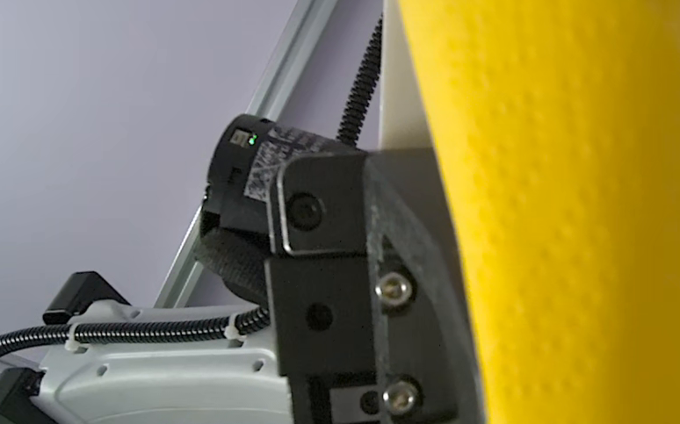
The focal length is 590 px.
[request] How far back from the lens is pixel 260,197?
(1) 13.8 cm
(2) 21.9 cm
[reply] 2
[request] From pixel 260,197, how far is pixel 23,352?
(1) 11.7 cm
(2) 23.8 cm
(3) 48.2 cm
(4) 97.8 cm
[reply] 2
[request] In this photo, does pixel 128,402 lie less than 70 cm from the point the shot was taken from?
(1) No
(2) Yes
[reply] 2
